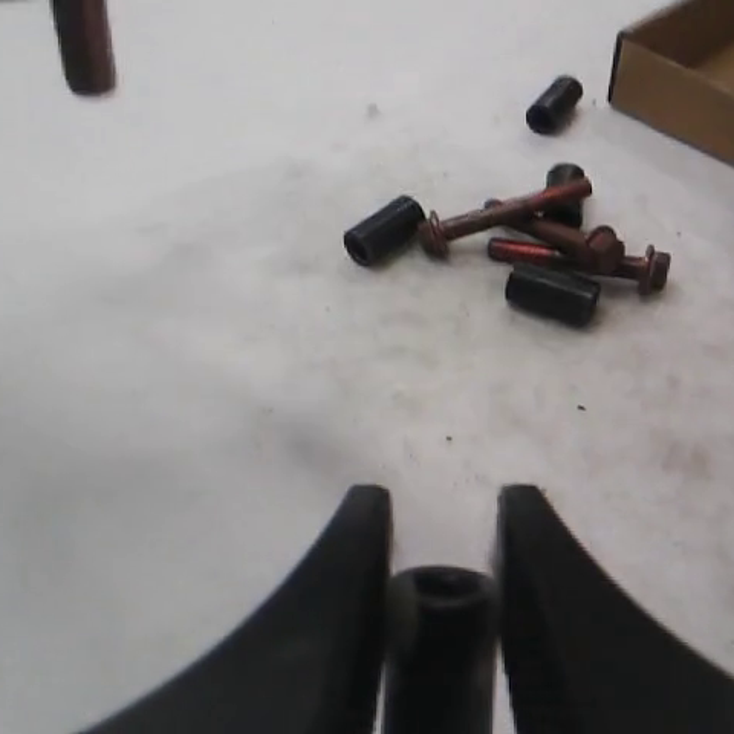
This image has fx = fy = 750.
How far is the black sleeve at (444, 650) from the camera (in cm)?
10.2
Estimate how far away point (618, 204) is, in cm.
34.5
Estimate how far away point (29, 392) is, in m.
0.269
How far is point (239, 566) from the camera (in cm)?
22.4
